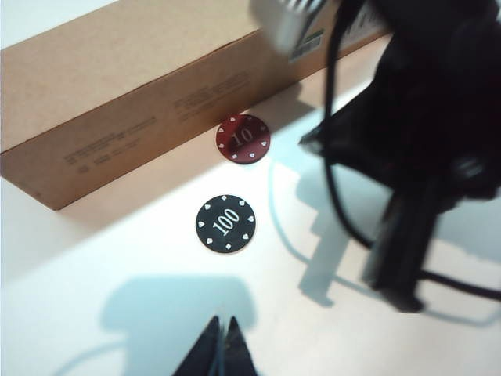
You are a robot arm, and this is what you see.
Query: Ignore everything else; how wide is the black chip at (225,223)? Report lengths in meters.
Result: 0.038 m
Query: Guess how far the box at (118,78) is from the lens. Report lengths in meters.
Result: 0.186 m
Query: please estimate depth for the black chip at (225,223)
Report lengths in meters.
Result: 0.226 m
